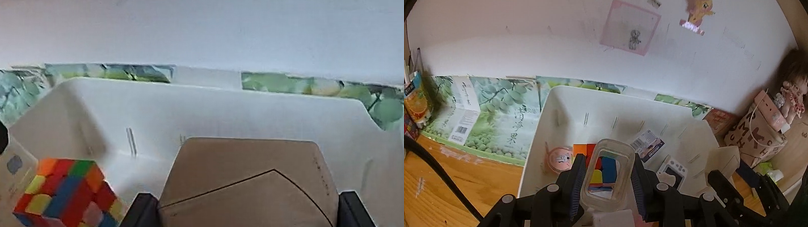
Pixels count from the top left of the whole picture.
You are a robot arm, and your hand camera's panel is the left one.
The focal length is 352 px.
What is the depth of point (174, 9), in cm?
26.7
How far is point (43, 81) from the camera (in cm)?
33.0
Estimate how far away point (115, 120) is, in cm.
33.5
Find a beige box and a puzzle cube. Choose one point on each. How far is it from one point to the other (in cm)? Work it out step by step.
Beige box: at (252, 198), depth ≈ 11.1 cm
Puzzle cube: at (67, 204), depth ≈ 19.7 cm
Gap in the image plane ≈ 12.1 cm
Depth gap = 19.7 - 11.1 = 8.6 cm
Distance = √(gap in the image plane² + depth gap²) = √(12.1² + 8.6²) = 14.8 cm
